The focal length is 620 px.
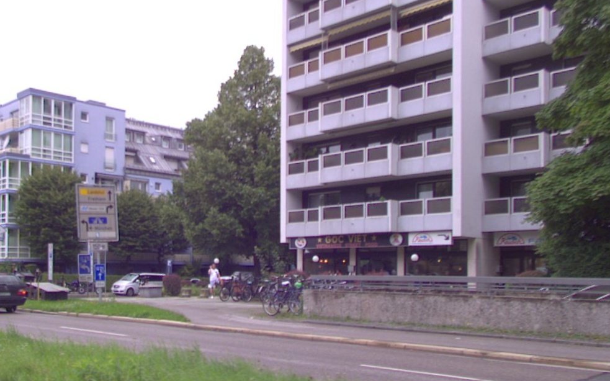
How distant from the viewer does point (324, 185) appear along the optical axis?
34773 mm

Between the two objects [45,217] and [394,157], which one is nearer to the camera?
[394,157]

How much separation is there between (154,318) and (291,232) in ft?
61.7

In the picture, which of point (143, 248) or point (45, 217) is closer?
point (45, 217)

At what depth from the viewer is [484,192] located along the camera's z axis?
32.4m

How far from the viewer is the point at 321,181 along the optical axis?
35.0 m

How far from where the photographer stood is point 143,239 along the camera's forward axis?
2105 inches

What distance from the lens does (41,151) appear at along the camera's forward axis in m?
50.1

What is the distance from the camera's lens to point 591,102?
19293 mm

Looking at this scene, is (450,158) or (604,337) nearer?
(604,337)

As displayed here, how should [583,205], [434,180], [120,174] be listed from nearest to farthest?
[583,205] < [434,180] < [120,174]

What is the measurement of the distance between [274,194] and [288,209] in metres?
3.36

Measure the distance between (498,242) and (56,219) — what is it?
1317 inches

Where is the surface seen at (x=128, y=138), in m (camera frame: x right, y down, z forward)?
(-18.14, -5.37, 62.74)

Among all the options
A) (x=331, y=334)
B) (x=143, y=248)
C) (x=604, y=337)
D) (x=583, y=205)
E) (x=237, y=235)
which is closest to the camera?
(x=604, y=337)

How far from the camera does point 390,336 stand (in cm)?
1444

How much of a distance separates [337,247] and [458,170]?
765cm

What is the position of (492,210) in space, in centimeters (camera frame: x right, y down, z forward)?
(887, 105, 3198)

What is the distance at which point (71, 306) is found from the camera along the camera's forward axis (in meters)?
25.1

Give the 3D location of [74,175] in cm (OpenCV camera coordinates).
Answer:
(-2067, -147, 5355)

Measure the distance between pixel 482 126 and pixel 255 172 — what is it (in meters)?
13.9

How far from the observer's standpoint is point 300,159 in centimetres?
3847

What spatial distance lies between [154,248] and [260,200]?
57.5ft
